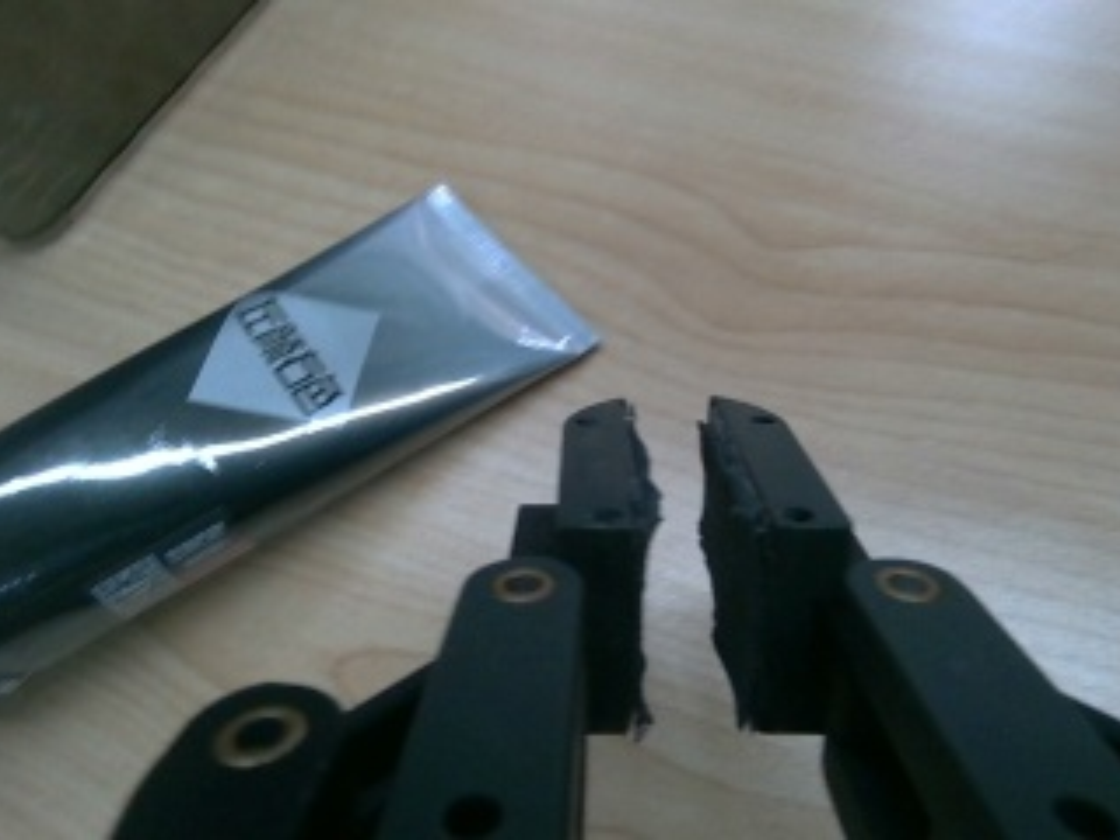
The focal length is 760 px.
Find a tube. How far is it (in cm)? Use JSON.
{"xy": [106, 498], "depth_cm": 13.1}
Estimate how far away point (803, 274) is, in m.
0.173
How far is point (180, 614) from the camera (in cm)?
15.1
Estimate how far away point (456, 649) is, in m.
0.062
